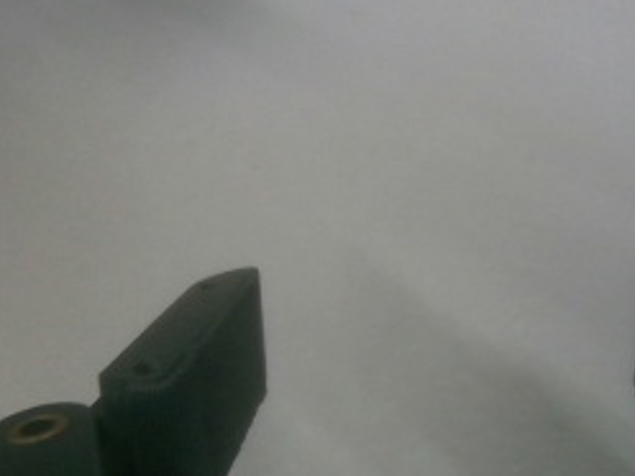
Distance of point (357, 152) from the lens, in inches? 6.9 in
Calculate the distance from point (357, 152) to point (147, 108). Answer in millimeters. 82 mm
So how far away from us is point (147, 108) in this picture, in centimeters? 21.0 cm
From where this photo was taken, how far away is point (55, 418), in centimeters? 6.9 cm
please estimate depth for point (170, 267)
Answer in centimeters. 17.0 cm
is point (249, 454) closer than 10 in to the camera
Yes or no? yes
